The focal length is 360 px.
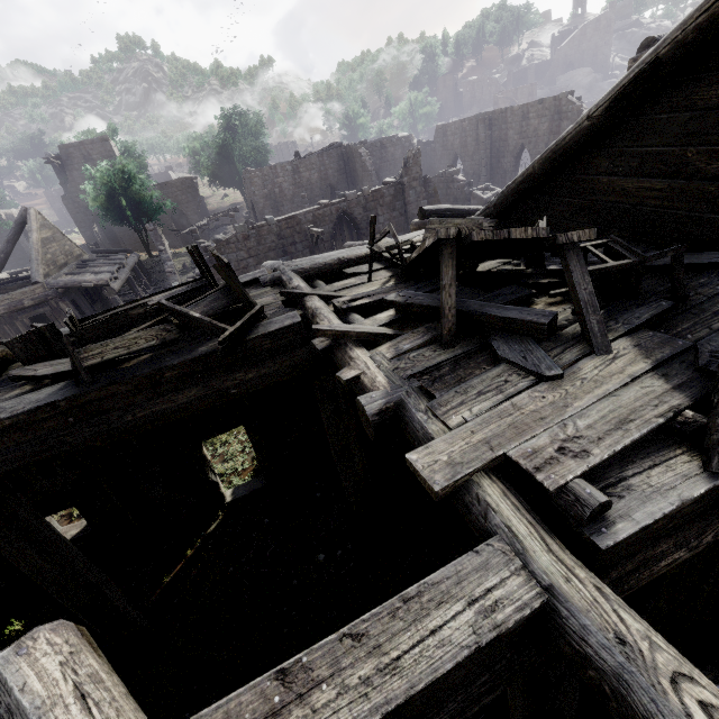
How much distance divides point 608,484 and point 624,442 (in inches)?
11.8

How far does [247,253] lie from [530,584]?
18.3m

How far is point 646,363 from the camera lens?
114 inches

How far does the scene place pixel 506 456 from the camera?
2479 millimetres

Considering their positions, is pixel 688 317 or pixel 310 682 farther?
pixel 688 317

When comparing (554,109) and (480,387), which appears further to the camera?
(554,109)

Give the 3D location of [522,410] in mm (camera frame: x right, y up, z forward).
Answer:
(1257, -393, 2764)

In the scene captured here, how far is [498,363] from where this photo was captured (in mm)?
3365

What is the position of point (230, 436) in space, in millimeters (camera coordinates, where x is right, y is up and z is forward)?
(-4330, -2590, 12102)

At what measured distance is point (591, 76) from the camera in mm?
75625

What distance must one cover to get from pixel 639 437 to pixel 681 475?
30 centimetres

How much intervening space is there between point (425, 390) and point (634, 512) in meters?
1.71

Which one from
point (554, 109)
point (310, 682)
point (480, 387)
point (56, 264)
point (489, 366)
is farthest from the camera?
point (554, 109)

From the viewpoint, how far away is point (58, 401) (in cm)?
424

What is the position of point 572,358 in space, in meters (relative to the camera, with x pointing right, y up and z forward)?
(1.83, 0.00, 3.09)

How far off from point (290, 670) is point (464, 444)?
1.66 metres

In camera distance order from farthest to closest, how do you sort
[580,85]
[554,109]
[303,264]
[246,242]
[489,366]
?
[580,85] → [554,109] → [246,242] → [303,264] → [489,366]

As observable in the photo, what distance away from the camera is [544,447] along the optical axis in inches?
96.1

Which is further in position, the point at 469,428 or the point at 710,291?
the point at 710,291

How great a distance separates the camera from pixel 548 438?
98.3 inches

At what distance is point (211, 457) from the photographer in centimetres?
1148

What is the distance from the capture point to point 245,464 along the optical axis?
35.5 feet

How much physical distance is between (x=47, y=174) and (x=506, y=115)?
308 ft
